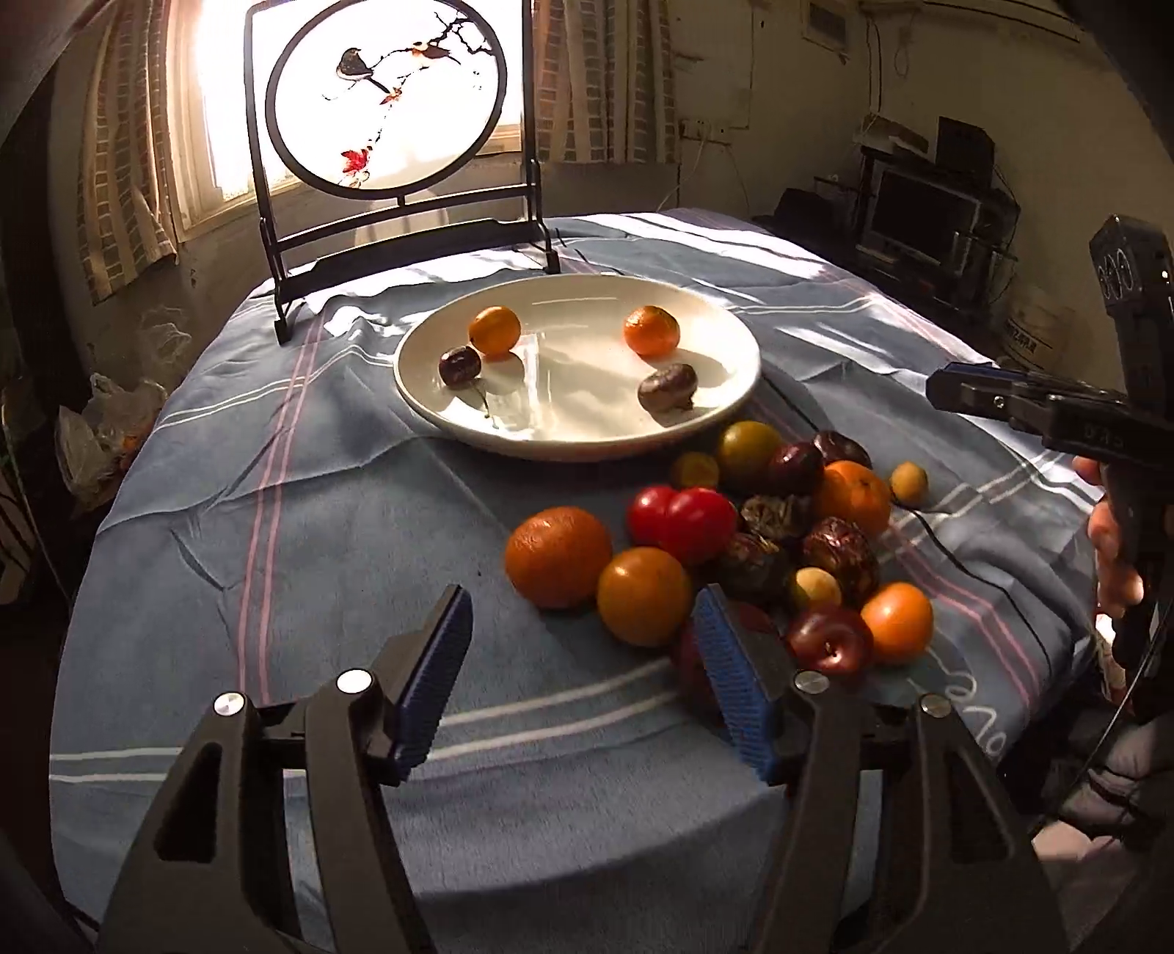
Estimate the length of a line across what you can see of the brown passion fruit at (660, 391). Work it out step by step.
Real size: about 3.7 cm
Endpoints: (637, 396), (697, 383)
Apparent size = sqrt((697 - 637)^2 + (396 - 383)^2) = 61 px
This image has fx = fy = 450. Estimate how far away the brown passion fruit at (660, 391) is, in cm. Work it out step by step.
Distance = focal length * real size / apparent size = 450 * 3.7 / 61 = 27.3 cm
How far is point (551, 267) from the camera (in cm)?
52.1
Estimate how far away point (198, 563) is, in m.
0.192
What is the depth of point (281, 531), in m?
0.215
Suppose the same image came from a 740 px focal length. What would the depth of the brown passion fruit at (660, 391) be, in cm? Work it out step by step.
Distance = focal length * real size / apparent size = 740 * 3.7 / 61 = 44.9 cm
